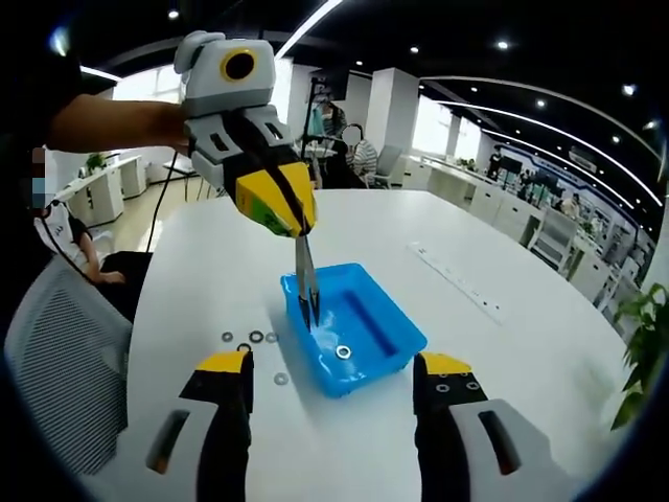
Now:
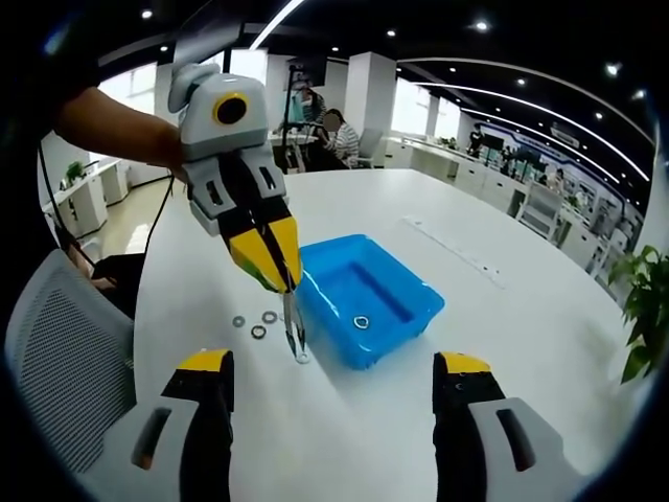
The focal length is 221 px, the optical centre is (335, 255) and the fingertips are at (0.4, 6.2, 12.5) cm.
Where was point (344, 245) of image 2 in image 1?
[339, 273]
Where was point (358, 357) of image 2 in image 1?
[334, 386]
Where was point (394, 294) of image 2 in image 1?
[381, 326]
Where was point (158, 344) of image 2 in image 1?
[153, 354]
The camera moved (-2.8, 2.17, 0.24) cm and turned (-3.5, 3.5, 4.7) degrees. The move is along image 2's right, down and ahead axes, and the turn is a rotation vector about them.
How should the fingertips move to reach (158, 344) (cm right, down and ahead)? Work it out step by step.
Match in image 1: (153, 354)
Lens distortion: too large to triangulate
Depth ~ 18.5 cm
Right of the camera ~ -21.3 cm
Down from the camera ~ 10.6 cm
Offset = (right, down, depth) - fingertips = (-21.3, 10.6, 18.5) - (0.4, 6.2, 12.5) = (-21.7, 4.4, 6.0) cm
Would the fingertips close on that exact spot? no
